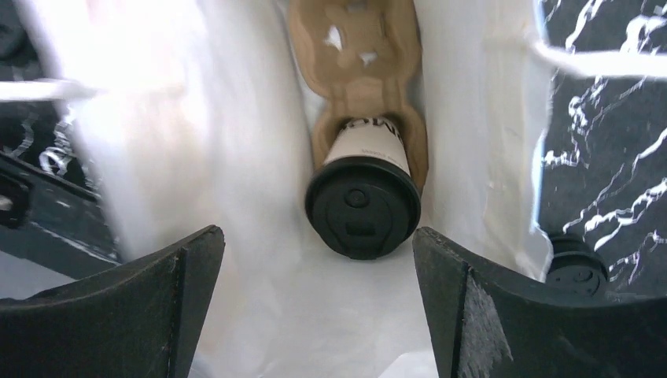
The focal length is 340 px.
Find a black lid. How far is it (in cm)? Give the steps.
Pixel: (362, 196)
Endpoints: (328, 163), (397, 245)
Size in pixels = sqrt((397 - 328)**2 + (245 - 163)**2) = 107 px
Physical size ~ 8.0 cm
Distance from the camera = focal length * physical size / size in pixels = 340 * 8.0 / 107 = 25.4 cm
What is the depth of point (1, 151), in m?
0.390
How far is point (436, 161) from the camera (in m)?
0.292
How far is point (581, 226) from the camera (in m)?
0.388
